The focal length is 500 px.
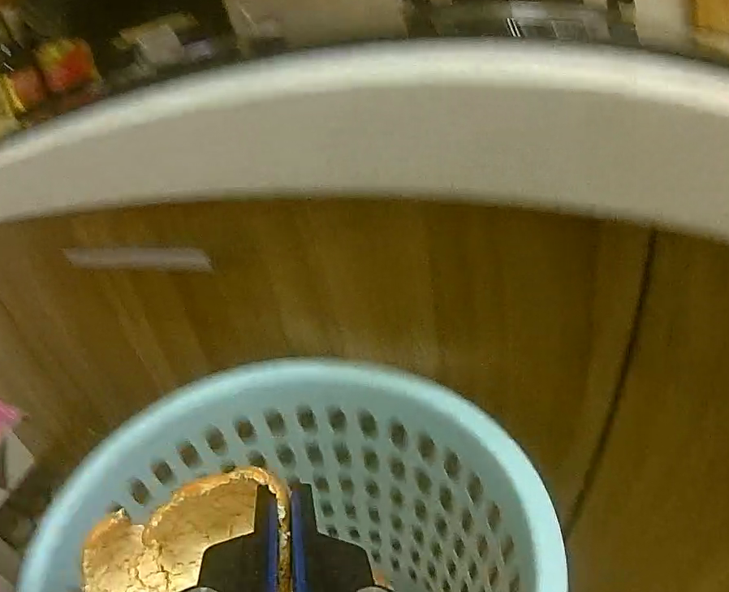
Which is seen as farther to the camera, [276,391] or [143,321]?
[143,321]

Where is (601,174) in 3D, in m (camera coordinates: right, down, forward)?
(0.088, -0.047, 0.166)

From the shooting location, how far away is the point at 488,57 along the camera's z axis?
19.3 cm

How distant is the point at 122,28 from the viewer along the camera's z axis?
0.49 m

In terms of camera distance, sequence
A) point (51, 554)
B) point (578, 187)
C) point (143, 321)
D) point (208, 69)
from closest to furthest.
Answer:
1. point (578, 187)
2. point (51, 554)
3. point (208, 69)
4. point (143, 321)

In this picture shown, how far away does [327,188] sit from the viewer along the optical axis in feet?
0.71

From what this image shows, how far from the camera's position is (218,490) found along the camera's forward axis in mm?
116

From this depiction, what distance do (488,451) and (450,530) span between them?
3.53 inches

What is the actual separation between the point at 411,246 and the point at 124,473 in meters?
0.21

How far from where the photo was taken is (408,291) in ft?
0.85

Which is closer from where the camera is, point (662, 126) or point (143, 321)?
point (662, 126)

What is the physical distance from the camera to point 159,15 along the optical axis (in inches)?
19.11

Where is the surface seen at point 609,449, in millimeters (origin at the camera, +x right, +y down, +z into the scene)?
(149, 83, 263)

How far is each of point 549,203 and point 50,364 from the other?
0.56 m

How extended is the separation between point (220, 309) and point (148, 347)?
113mm

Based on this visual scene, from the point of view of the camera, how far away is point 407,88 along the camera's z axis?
176mm

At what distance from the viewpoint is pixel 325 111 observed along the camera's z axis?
0.19m
